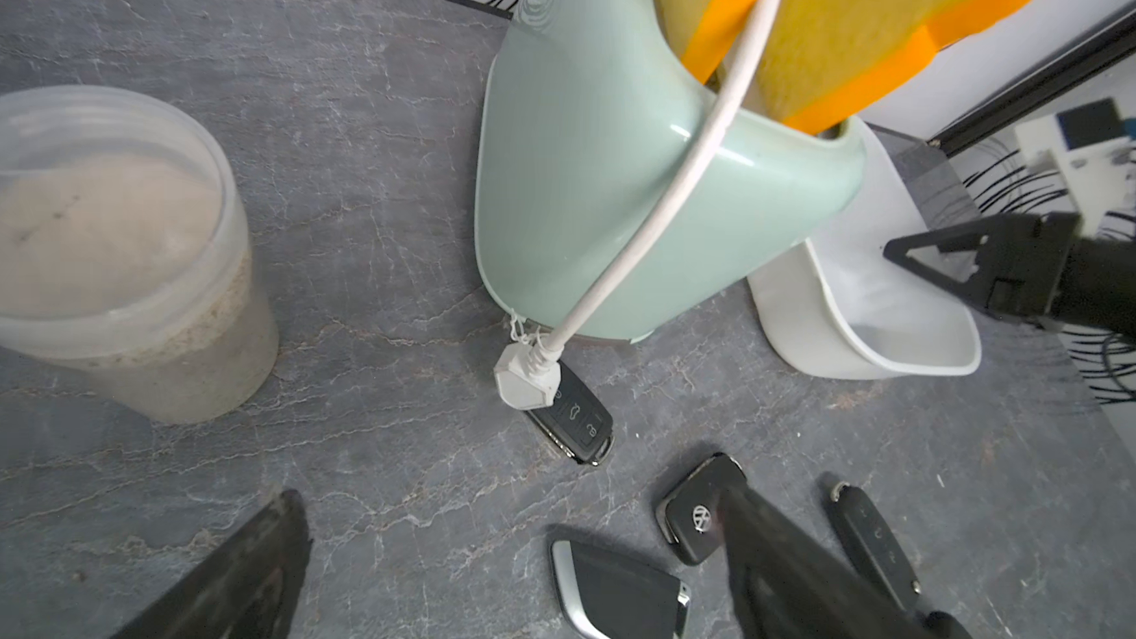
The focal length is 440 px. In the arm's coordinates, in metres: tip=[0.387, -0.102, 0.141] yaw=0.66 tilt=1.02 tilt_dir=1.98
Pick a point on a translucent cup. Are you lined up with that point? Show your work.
Translucent cup: pixel (77, 245)
Spot straight below the gripper: (404, 514)
Error right in the image ≈ -0.102 m
Error up in the image ≈ 0.051 m
Image right, in the arm's axes = (cos(yaw), sin(yaw)) = (cos(0.66), sin(0.66)) = (0.790, 0.613)
Image up, in the arm's axes = (-sin(yaw), cos(yaw)) = (-0.613, 0.790)
Move = error right × image right + error up × image up = -0.102 × (0.790, 0.613) + 0.051 × (-0.613, 0.790) = (-0.112, -0.022) m
New position = tip + move = (0.387, -0.102) + (-0.112, -0.022) = (0.275, -0.124) m
Distance to move = √((-0.112)² + (-0.022)²) = 0.114 m
Lined up (within 0.02 m)? 0.114 ≥ 0.02, so no
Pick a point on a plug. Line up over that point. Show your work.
Plug: pixel (522, 384)
Spot straight below the gripper: (404, 514)
Error right in the image ≈ 0.043 m
Error up in the image ≈ 0.052 m
Image right, in the arm's axes = (cos(yaw), sin(yaw)) = (cos(0.66), sin(0.66)) = (0.790, 0.613)
Image up, in the arm's axes = (-sin(yaw), cos(yaw)) = (-0.613, 0.790)
Move = error right × image right + error up × image up = 0.043 × (0.790, 0.613) + 0.052 × (-0.613, 0.790) = (0.002, 0.067) m
New position = tip + move = (0.387, -0.102) + (0.002, 0.067) = (0.389, -0.035) m
Distance to move = √(0.002² + 0.067²) = 0.067 m
Already lined up (within 0.02 m)? 0.067 ≥ 0.02, so no
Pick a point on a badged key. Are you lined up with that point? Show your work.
Badged key: pixel (697, 517)
Spot straight below the gripper: (404, 514)
Error right in the image ≈ 0.158 m
Error up in the image ≈ -0.001 m
Image right, in the arm's axes = (cos(yaw), sin(yaw)) = (cos(0.66), sin(0.66)) = (0.790, 0.613)
Image up, in the arm's axes = (-sin(yaw), cos(yaw)) = (-0.613, 0.790)
Move = error right × image right + error up × image up = 0.158 × (0.790, 0.613) + (-0.001) × (-0.613, 0.790) = (0.125, 0.096) m
New position = tip + move = (0.387, -0.102) + (0.125, 0.096) = (0.512, -0.006) m
Distance to move = √(0.125² + 0.096²) = 0.158 m
Lined up (within 0.02 m)? 0.158 ≥ 0.02, so no
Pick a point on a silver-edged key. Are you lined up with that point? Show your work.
Silver-edged key: pixel (616, 595)
Spot straight below the gripper: (404, 514)
Error right in the image ≈ 0.105 m
Error up in the image ≈ -0.033 m
Image right, in the arm's axes = (cos(yaw), sin(yaw)) = (cos(0.66), sin(0.66)) = (0.790, 0.613)
Image up, in the arm's axes = (-sin(yaw), cos(yaw)) = (-0.613, 0.790)
Move = error right × image right + error up × image up = 0.105 × (0.790, 0.613) + (-0.033) × (-0.613, 0.790) = (0.103, 0.038) m
New position = tip + move = (0.387, -0.102) + (0.103, 0.038) = (0.490, -0.064) m
Distance to move = √(0.103² + 0.038²) = 0.110 m
Lined up (within 0.02 m)? 0.110 ≥ 0.02, so no
